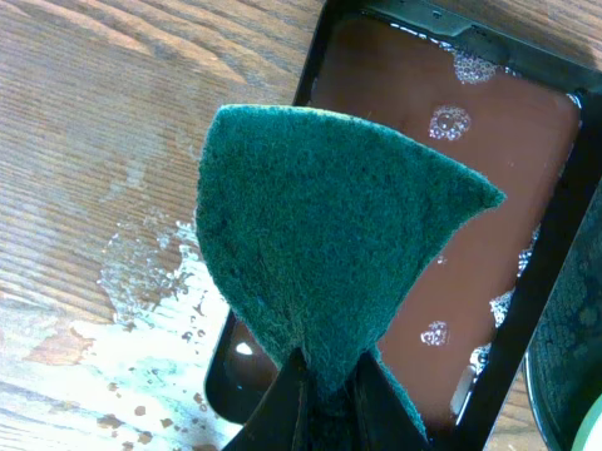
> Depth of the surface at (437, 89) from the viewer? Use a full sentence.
The distance from the camera to the surface at (437, 89) comes out to 0.253 meters.
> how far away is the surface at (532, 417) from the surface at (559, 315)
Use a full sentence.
Between the surface at (559, 315) and the surface at (532, 417), the distance is 0.086 meters.
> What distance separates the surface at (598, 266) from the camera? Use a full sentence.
The surface at (598, 266) appears at a camera distance of 0.276 meters.
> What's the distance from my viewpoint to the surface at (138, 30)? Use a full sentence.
The surface at (138, 30) has a depth from the camera of 0.258 meters.
